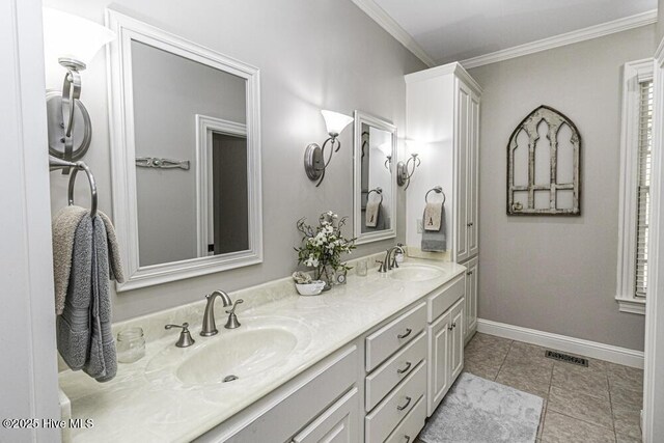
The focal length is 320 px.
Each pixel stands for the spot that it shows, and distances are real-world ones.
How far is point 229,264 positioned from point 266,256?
21 centimetres

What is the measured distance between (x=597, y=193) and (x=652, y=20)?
131 centimetres

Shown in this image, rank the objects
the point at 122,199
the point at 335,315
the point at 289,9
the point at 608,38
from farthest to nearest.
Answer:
the point at 608,38 → the point at 289,9 → the point at 335,315 → the point at 122,199

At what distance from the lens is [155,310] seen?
1.18m

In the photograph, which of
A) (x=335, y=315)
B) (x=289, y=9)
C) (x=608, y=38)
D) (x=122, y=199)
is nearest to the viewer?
(x=122, y=199)

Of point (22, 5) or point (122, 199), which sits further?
point (122, 199)

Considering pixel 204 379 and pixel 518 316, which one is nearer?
pixel 204 379

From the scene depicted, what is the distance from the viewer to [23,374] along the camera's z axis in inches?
21.4

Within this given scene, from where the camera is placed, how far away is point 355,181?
218 cm

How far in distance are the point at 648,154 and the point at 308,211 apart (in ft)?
8.66

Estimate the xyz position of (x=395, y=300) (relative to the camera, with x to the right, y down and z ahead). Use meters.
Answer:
(0.32, 0.39, 1.61)

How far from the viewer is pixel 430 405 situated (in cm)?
187

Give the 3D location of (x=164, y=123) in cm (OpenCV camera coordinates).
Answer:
(-62, -36, 120)

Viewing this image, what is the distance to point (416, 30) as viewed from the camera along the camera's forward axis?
2.62 meters

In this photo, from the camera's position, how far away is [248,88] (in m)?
1.46

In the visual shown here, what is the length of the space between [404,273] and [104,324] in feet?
6.58

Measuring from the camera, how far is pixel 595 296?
2715 millimetres

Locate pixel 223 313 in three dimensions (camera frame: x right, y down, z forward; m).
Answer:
(-0.46, 0.39, 1.37)

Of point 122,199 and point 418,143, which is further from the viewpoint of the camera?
point 418,143

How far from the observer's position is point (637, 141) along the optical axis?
2.45 meters

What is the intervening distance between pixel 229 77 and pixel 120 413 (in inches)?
49.4

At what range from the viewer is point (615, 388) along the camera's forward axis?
2.29m

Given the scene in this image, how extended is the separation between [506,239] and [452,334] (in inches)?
54.7
